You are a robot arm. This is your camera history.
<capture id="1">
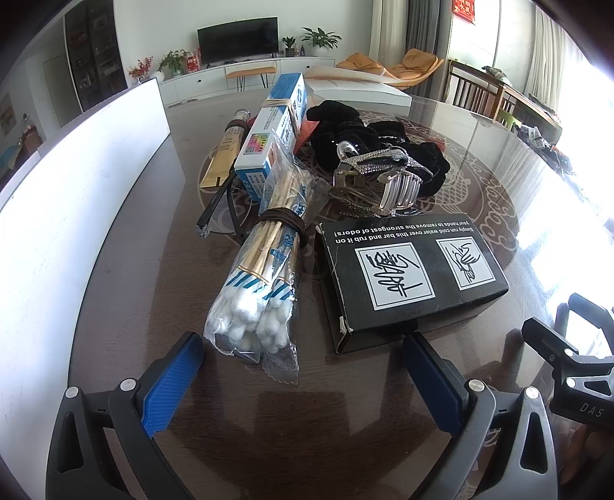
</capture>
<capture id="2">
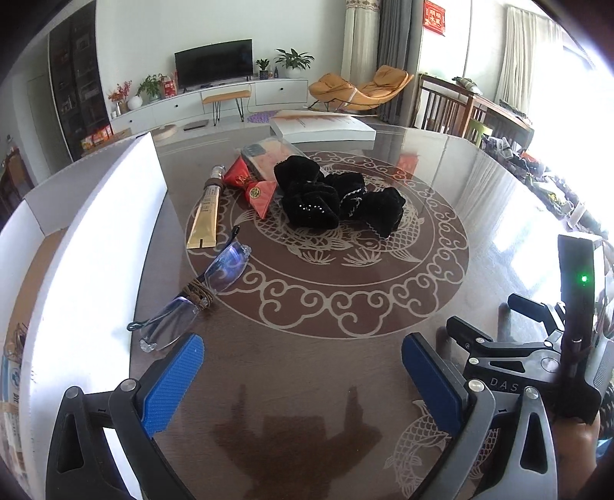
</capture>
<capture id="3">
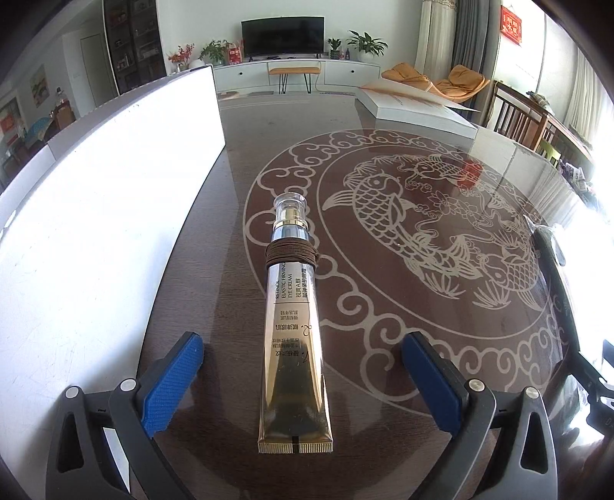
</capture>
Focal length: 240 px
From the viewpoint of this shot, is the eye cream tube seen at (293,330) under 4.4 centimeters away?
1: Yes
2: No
2
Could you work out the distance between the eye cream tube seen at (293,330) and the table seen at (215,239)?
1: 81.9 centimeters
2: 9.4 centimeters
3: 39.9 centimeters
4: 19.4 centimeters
2
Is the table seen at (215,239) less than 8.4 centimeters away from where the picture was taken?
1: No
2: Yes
1
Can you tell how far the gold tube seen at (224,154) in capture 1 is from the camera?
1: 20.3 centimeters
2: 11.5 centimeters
1
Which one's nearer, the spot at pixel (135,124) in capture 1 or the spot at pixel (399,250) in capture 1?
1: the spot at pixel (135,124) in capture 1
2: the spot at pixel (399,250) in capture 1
2
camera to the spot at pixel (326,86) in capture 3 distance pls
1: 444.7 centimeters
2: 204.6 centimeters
2
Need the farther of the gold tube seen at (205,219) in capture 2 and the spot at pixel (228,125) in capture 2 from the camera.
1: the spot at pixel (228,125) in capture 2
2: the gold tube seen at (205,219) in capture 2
1
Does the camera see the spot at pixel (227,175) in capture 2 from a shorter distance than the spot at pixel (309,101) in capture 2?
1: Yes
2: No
1
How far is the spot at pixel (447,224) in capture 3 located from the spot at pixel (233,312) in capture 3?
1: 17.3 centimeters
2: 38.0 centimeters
1
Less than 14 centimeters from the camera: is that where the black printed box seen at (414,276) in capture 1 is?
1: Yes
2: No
1
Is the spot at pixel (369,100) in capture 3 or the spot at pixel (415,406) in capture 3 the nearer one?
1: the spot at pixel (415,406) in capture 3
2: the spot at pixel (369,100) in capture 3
1
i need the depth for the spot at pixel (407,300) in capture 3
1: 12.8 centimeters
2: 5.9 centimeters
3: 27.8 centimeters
1
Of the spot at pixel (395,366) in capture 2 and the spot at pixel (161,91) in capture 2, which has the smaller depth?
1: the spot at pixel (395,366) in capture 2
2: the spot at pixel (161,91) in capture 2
1
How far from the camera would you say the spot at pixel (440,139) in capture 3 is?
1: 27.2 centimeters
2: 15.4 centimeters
1
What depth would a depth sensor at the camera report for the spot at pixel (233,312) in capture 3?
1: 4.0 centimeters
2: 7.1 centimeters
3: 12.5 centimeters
3
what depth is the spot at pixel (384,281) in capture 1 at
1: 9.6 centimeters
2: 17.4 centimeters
1
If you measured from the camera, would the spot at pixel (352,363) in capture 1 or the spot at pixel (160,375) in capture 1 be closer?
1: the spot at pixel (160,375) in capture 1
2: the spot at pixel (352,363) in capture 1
1
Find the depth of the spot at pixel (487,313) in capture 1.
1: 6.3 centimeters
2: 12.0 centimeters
2
